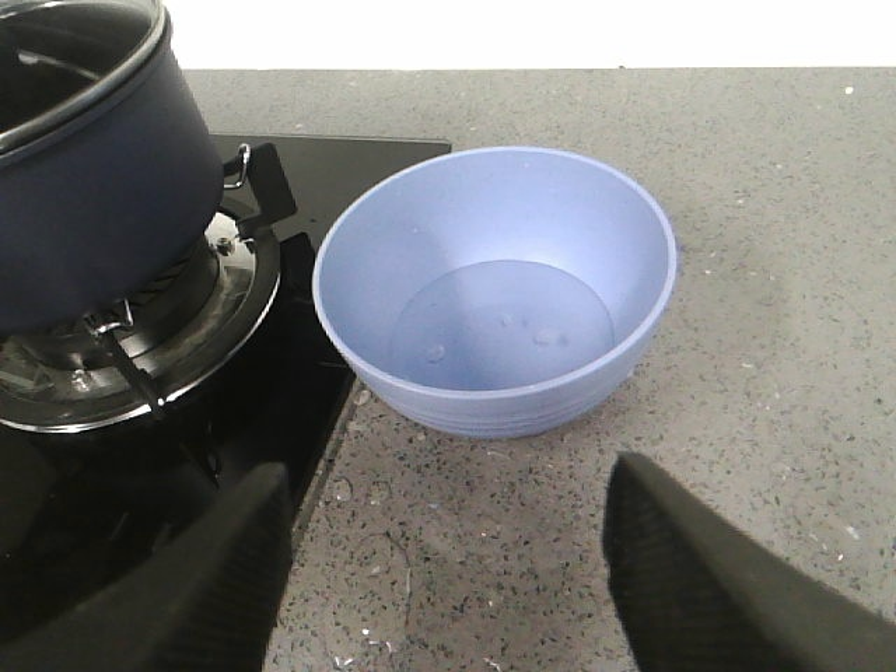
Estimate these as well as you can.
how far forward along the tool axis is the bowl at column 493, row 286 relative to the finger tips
That'd be 23.2 centimeters.
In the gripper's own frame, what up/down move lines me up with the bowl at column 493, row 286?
You'd move 3.4 centimeters down.
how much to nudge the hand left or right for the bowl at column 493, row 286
Estimate: 2.3 centimeters right.
